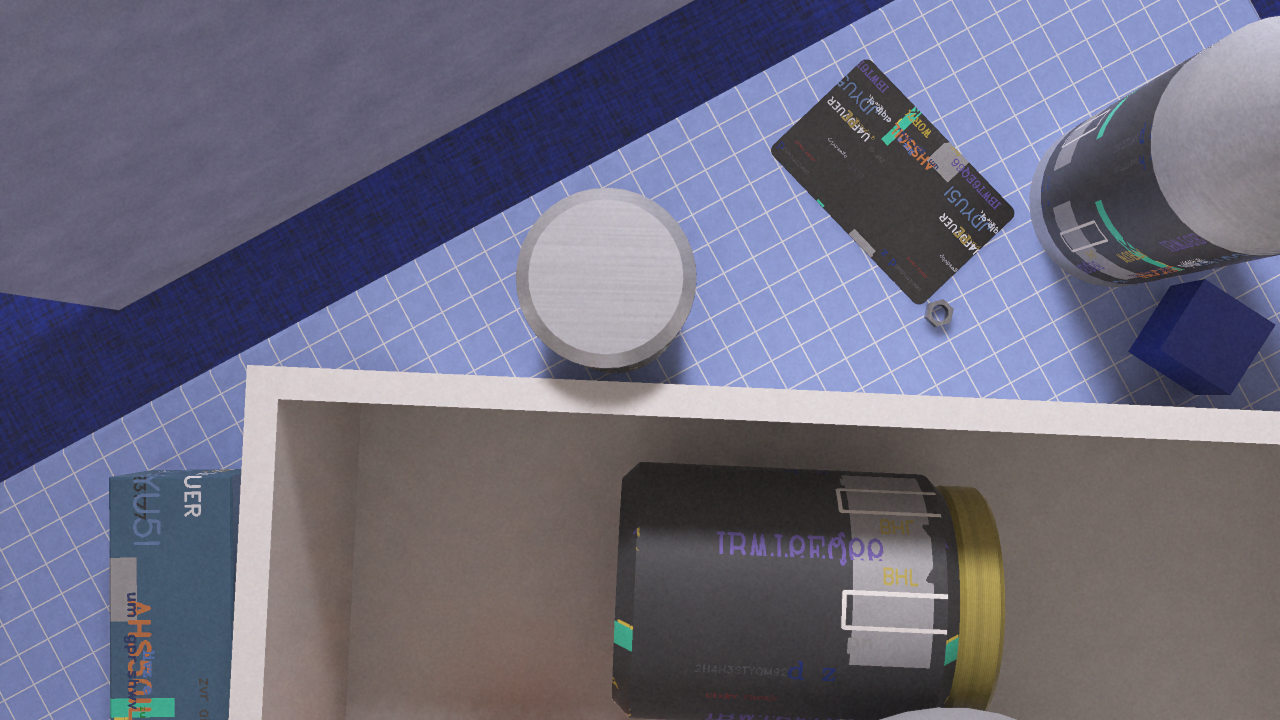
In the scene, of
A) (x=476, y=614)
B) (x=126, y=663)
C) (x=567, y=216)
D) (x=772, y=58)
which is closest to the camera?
(x=567, y=216)

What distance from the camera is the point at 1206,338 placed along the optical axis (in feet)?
1.570

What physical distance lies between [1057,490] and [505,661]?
0.738 feet

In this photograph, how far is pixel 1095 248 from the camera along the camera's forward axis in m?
0.463

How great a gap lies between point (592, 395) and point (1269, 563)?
0.958 feet

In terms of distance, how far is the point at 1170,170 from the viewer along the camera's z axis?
37.8cm

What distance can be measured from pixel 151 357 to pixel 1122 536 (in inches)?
44.64

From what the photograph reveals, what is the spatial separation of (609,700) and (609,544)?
0.060m

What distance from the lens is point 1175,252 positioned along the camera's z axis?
415mm

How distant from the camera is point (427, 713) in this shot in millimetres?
503

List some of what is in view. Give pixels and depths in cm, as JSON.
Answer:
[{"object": "jar", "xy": [803, 594], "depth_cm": 41.6}, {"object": "can", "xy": [606, 279], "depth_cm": 37.6}]

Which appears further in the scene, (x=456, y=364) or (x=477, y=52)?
(x=477, y=52)

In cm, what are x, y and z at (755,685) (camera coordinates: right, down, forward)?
(3.8, 10.6, 42.2)

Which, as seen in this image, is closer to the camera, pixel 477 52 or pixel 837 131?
pixel 837 131

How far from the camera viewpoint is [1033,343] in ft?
1.672

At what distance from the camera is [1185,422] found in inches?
15.31

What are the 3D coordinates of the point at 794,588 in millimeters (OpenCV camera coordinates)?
(50, 73, 417)

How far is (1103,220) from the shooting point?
17.34 inches
